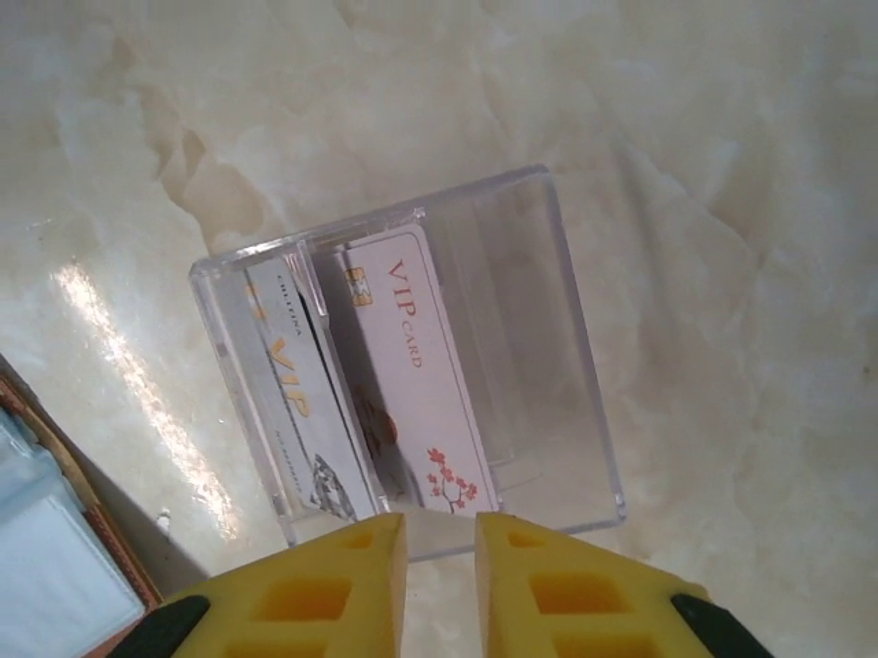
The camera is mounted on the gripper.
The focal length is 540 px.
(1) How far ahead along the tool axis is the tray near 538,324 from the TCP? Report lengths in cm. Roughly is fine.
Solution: 12 centimetres
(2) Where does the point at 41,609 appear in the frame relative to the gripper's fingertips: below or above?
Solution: below
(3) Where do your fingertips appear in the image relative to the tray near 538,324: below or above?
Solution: below
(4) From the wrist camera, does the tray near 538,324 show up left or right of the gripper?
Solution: right
